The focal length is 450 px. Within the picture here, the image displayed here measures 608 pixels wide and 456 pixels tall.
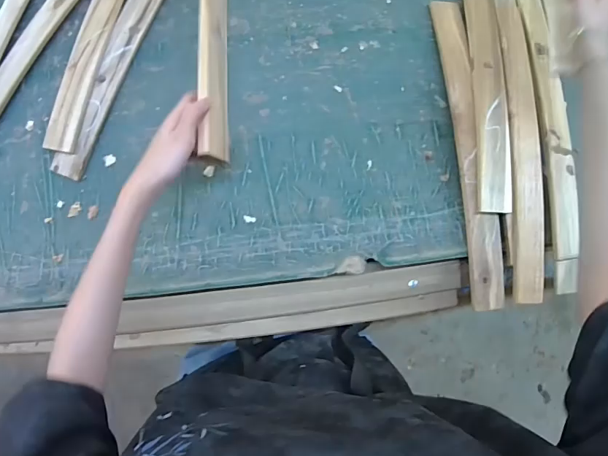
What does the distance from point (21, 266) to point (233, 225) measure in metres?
0.276

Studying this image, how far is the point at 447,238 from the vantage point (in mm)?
535

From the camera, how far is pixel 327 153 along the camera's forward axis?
54.5 centimetres

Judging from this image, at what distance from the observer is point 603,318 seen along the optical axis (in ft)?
0.879

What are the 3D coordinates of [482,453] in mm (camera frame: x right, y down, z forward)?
(99, 121, 208)

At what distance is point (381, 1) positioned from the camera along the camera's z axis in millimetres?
550

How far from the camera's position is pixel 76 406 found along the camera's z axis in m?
0.280

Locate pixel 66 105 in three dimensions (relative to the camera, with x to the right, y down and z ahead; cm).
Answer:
(-29.0, -15.3, 48.3)

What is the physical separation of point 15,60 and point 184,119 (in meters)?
0.304

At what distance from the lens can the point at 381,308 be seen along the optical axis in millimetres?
556

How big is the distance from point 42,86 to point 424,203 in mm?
520

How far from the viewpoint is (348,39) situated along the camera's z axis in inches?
21.54

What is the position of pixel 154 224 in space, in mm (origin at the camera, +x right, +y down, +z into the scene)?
(-177, -5, 514)

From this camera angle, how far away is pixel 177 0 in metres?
0.516

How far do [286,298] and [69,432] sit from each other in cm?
32.5

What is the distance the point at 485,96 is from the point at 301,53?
241mm

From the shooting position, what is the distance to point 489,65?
0.527m
